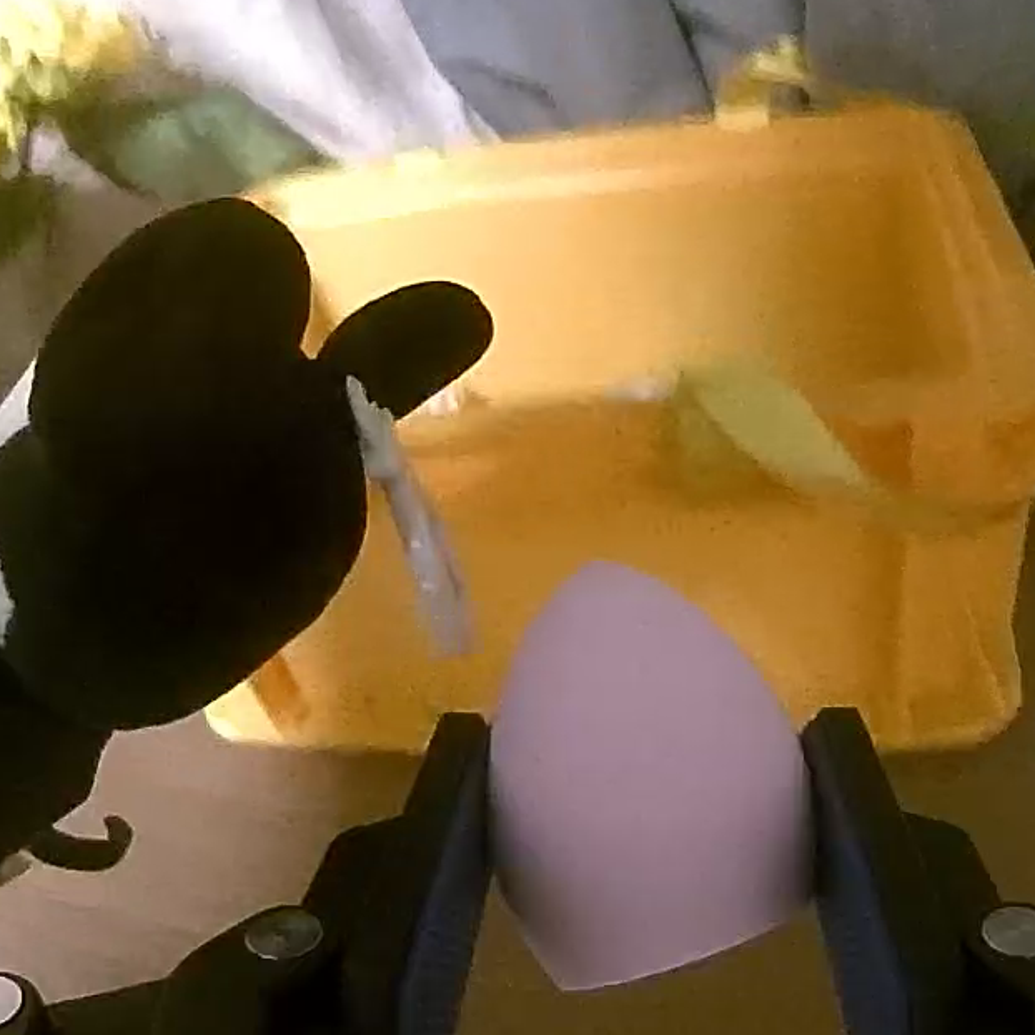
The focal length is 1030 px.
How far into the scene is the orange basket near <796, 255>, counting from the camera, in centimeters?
~39.5 cm

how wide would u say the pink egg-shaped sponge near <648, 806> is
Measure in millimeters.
~33 mm

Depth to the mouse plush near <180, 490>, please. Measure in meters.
~0.109 m

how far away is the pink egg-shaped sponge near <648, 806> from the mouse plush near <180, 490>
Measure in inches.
~2.5 in

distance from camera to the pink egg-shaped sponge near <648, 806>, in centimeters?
~9.7 cm

